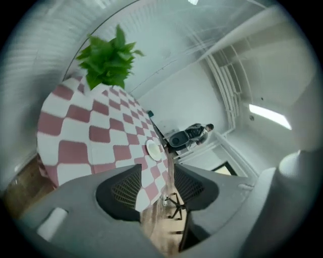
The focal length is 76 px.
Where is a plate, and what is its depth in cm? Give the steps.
Pixel: (153, 150)
Endpoints: (149, 140), (157, 161)
Span in the image = sqrt((157 - 149)**2 + (161 - 140)**2) = 22 px
Actual span ~ 15.4 cm
Depth = focal length * actual span / span in the image = 76 * 15.4 / 22 = 53.2 cm
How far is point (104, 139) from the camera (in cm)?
25.0
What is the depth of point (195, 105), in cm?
259.0
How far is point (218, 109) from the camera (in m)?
2.596
